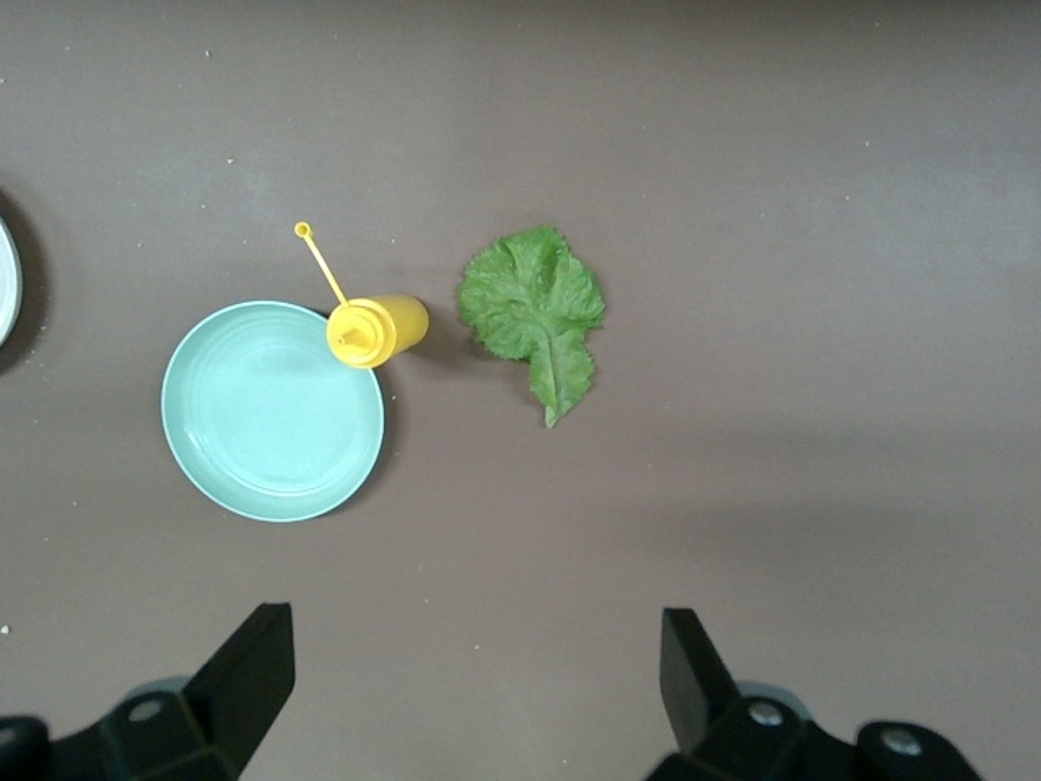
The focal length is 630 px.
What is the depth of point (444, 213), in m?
0.545
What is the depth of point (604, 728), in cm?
62.1
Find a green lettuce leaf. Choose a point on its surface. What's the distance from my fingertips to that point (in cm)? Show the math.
Where the fingertips would meet: pixel (483, 622), depth ≈ 16.4 cm
Green lettuce leaf: pixel (529, 296), depth ≈ 54.2 cm
Forward = object depth - fingertip depth = 54.2 - 16.4 = 37.8 cm
Right of the fingertips ≈ 1.5 cm
Down from the fingertips ≈ -14.2 cm
Total distance = sqrt(forward^2 + right^2 + down^2) = sqrt(37.8^2 + 1.5^2 + (-14.2)^2) = 40.4 cm
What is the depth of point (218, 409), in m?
0.570
